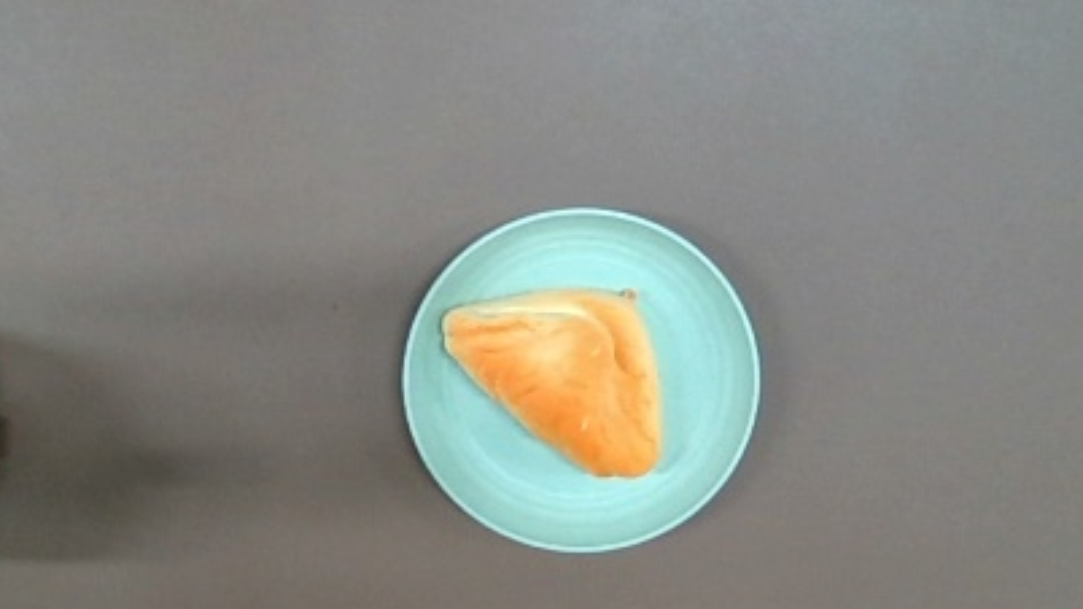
Input: Could the robot's hand less easily wrap fully around the triangular pastry than around the green plate at <480, 456>?
Output: no
Input: When carrying the triangular pastry past obstacles, does the arm need more clearance than with the green plate at <480, 456>?
Output: no
